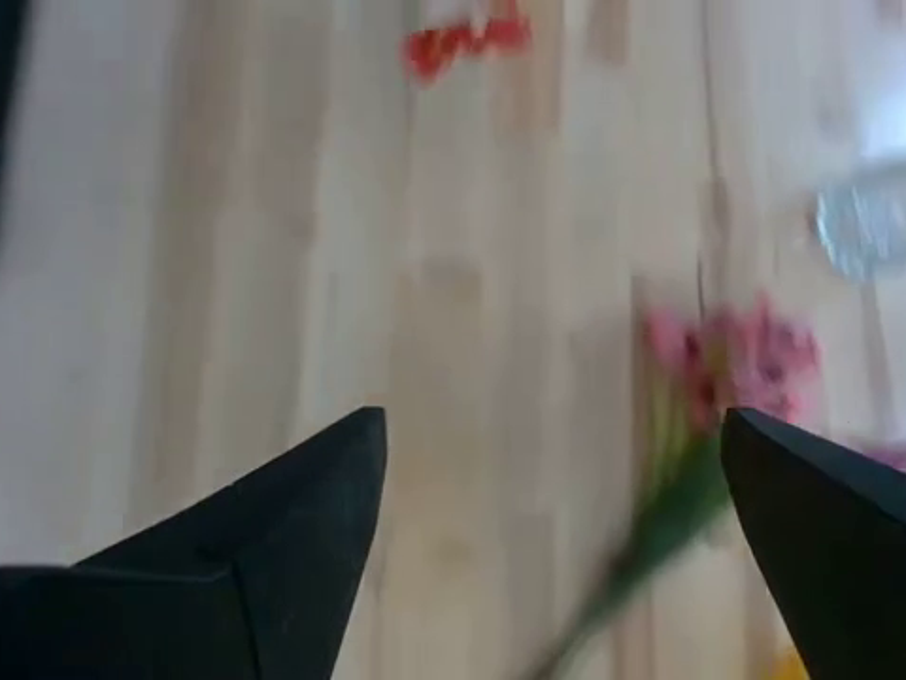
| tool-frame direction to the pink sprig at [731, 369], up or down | down |
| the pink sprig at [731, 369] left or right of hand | right |
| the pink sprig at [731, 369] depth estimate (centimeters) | 28.6 |
